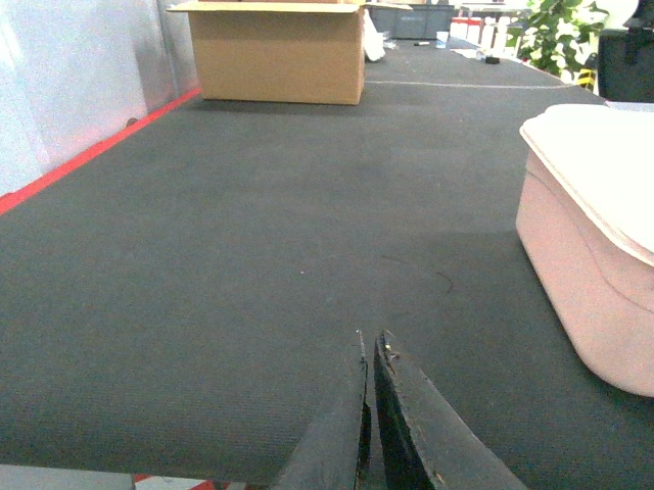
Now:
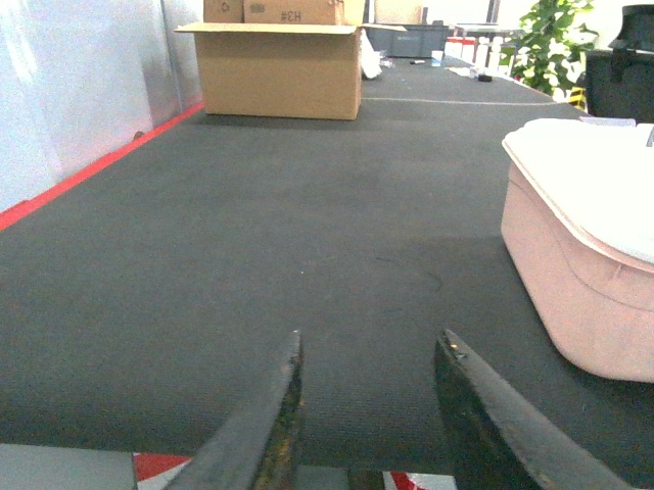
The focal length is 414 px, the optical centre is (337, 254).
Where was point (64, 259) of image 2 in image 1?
[48, 258]
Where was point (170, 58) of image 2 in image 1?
[163, 40]
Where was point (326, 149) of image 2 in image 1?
[328, 136]
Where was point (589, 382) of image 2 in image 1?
[618, 398]
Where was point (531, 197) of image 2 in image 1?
[554, 192]
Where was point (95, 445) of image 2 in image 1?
[75, 469]
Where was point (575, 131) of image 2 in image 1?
[601, 117]
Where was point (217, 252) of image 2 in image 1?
[211, 249]
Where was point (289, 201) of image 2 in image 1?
[289, 193]
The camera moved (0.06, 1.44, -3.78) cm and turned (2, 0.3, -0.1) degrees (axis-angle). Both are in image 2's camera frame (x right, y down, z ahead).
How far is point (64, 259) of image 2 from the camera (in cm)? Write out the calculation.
In image 1: (48, 258)
Lens distortion: small
Without the rotation = (48, 258) rotated by (-2, -0.3, 0.1) degrees = (44, 272)
Disparity in x = 44 − 64 = -20 px
Pixels from centre = 44 − 337 = -293 px
Depth = (focal length × move right − pixels from centre × move ahead) ÷ disparity = (414 × 0.06 − (-293) × (-3.78)) ÷ (-20) = (24.84 − 1107.54) ÷ (-20) = -1082.7 ÷ (-20) = 54.1 cm
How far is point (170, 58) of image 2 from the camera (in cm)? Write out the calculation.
In image 1: (163, 40)
Lens distortion: small
Without the rotation = (163, 40) rotated by (-2, -0.3, 0.1) degrees = (164, 57)
Disparity in x = 164 − 170 = -6 px, too small to triangulate
Depth by eye ≈ 122.2 cm
